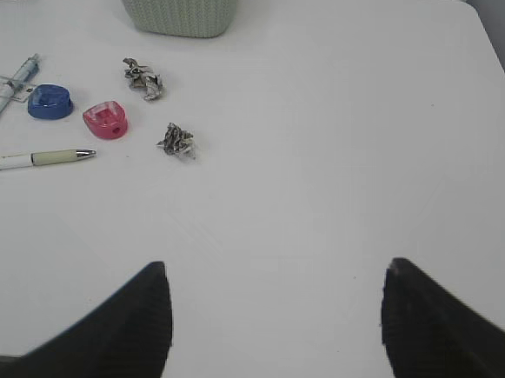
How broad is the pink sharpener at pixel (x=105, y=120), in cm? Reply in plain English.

A grasp on the pink sharpener at pixel (x=105, y=120) requires a jaw opening of about 3.6 cm.

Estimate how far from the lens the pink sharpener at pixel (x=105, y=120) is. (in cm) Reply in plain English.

Measured from the camera, the pink sharpener at pixel (x=105, y=120) is 43.3 cm away.

